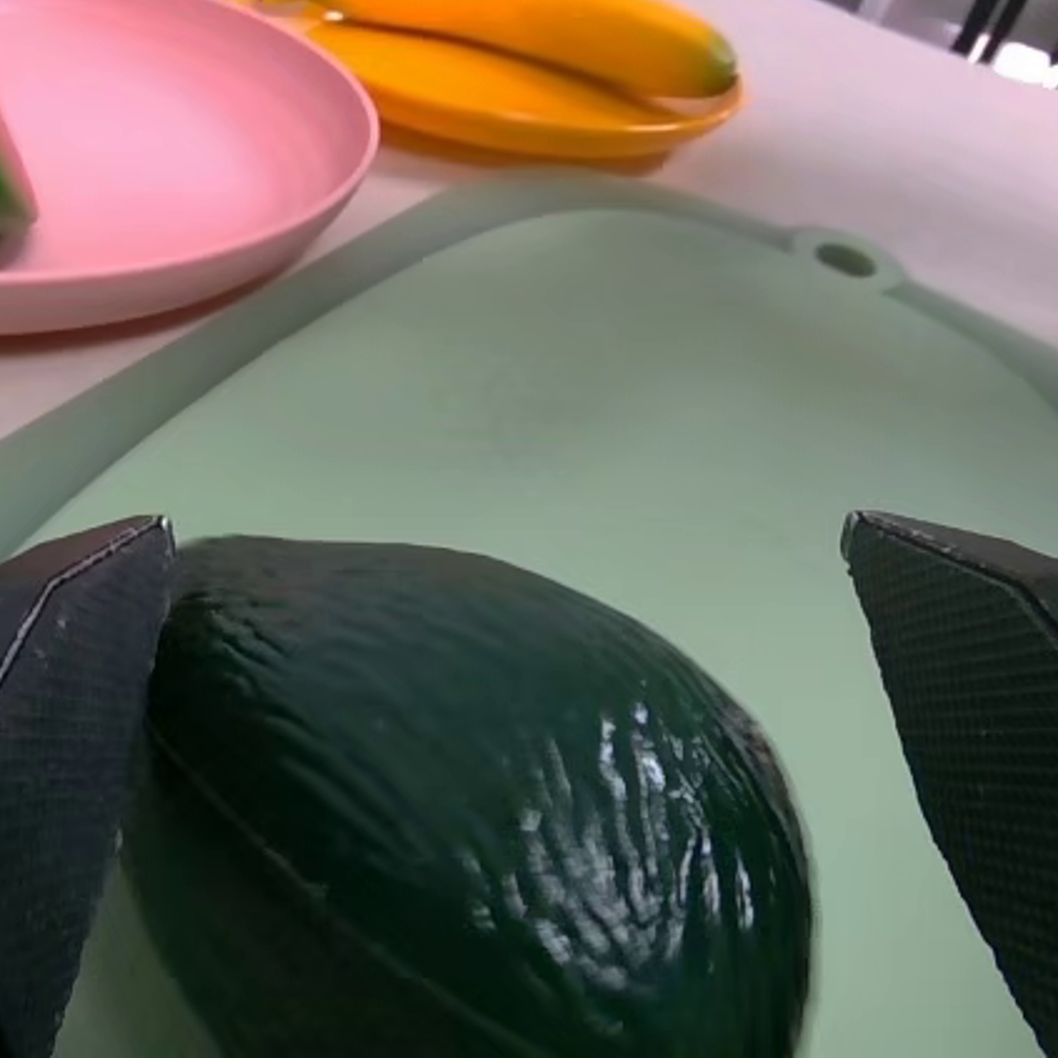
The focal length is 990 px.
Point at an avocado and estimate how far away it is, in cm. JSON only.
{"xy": [473, 819], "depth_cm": 7.2}
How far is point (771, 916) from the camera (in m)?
0.075
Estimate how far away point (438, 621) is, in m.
0.090
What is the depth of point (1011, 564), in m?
0.079
